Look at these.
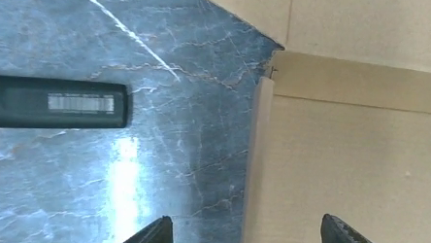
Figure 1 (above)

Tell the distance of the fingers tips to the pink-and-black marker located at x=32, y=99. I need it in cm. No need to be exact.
13 cm
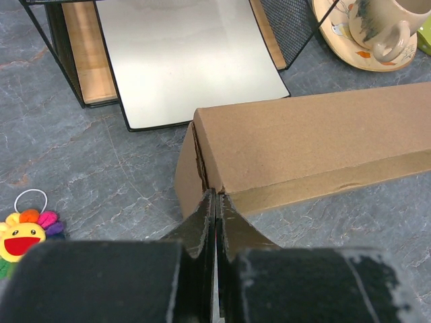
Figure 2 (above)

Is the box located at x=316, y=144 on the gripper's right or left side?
Right
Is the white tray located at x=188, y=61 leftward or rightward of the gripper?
Left
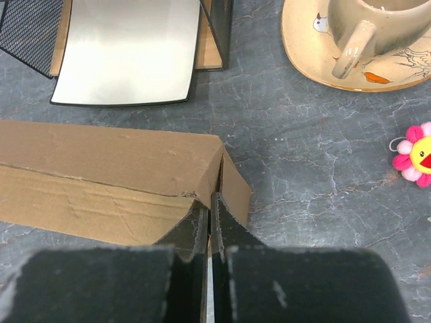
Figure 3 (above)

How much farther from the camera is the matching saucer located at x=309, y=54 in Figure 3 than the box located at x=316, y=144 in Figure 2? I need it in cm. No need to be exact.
16 cm
